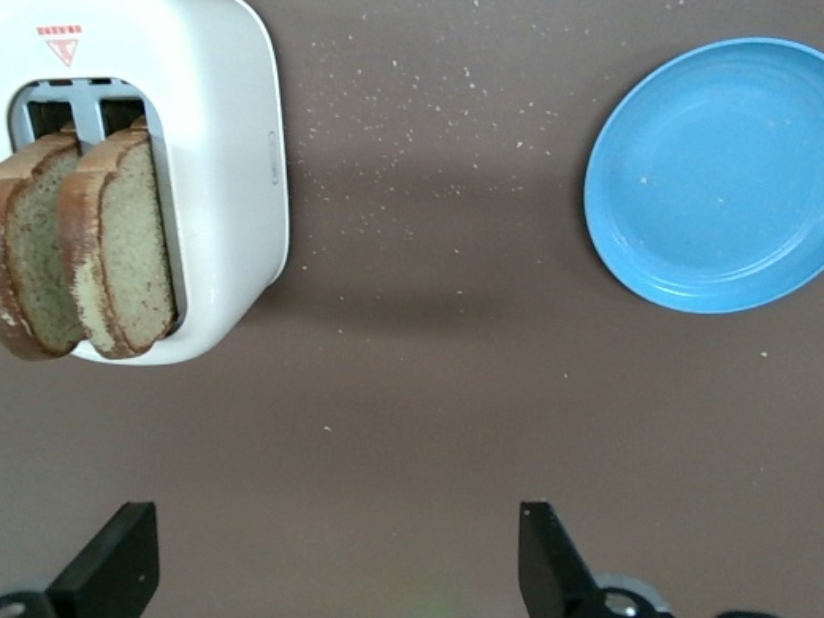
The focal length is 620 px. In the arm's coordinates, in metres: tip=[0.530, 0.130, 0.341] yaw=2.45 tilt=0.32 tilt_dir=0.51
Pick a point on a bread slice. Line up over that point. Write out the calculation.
Bread slice: at (10, 208)
Spot straight below the gripper: (416, 194)
Error right in the image ≈ -0.174 m
Error up in the image ≈ 0.048 m (measured parallel to the ground, though from here the point appears below the landing spot)
Image right, in the arm's axes = (cos(yaw), sin(yaw)) = (cos(2.45), sin(2.45)) = (-0.770, 0.638)
Image up, in the arm's axes = (-sin(yaw), cos(yaw)) = (-0.638, -0.770)
Move = error right × image right + error up × image up = -0.174 × (-0.770, 0.638) + 0.048 × (-0.638, -0.770) = (0.103, -0.148) m
Target = tip + move = (0.530, 0.130) + (0.103, -0.148) = (0.633, -0.018) m
Length of the move = √(0.103² + (-0.148)²) = 0.180 m
Lined up before the move (within 0.02 m)? 0.180 ≥ 0.02, so no
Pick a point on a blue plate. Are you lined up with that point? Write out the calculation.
Blue plate: at (731, 176)
Spot straight below the gripper: (416, 194)
Error right in the image ≈ 0.232 m
Error up in the image ≈ 0.017 m
Image right, in the arm's axes = (cos(yaw), sin(yaw)) = (cos(2.45), sin(2.45)) = (-0.770, 0.638)
Image up, in the arm's axes = (-sin(yaw), cos(yaw)) = (-0.638, -0.770)
Move = error right × image right + error up × image up = 0.232 × (-0.770, 0.638) + 0.017 × (-0.638, -0.770) = (-0.189, 0.135) m
Target = tip + move = (0.530, 0.130) + (-0.189, 0.135) = (0.341, 0.265) m
Length of the move = √((-0.189)² + 0.135²) = 0.232 m
Lined up (within 0.02 m)? 0.232 ≥ 0.02, so no
